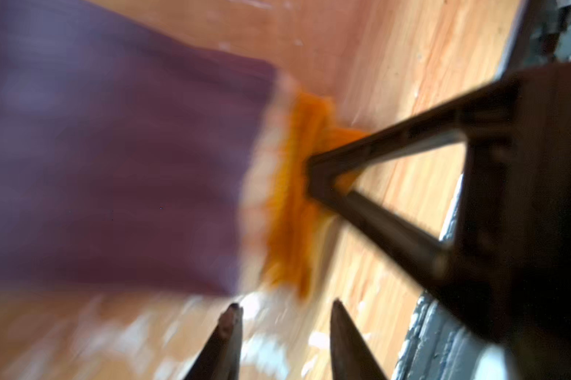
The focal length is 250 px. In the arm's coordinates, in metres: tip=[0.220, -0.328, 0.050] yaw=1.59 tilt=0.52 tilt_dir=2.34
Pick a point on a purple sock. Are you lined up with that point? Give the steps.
Purple sock: at (96, 153)
Spot straight below the gripper: (257, 278)
Offset right in the picture ≈ -0.060 m
Offset up in the picture ≈ 0.059 m
Picture right, in the arm's axes = (cos(yaw), sin(yaw)) = (cos(1.59), sin(1.59)) = (-0.019, 1.000)
Picture up, in the arm's axes = (-sin(yaw), cos(yaw)) = (-1.000, -0.019)
Move = offset right * picture right + offset up * picture up = -0.060 * (-0.019, 1.000) + 0.059 * (-1.000, -0.019) = (-0.058, -0.061) m
New position = tip + move = (0.220, -0.328) + (-0.058, -0.061) = (0.162, -0.389) m
Length of the move = sqrt((-0.058)^2 + (-0.061)^2) = 0.084 m
Lined up (within 0.02 m)? 0.084 >= 0.02, so no
